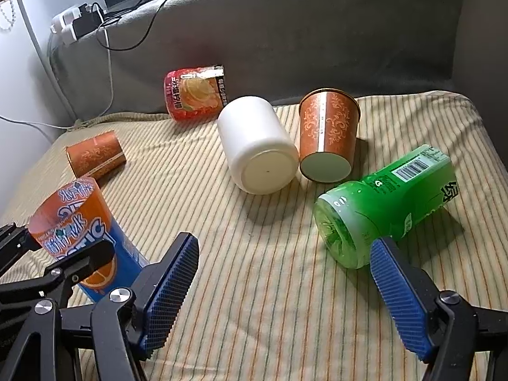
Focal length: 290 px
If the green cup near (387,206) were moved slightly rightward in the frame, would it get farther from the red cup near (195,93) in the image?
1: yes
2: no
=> 1
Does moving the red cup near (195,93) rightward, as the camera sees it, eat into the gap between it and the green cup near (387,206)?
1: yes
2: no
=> 1
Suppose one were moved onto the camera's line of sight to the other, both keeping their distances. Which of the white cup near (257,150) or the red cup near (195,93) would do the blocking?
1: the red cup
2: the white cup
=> 2
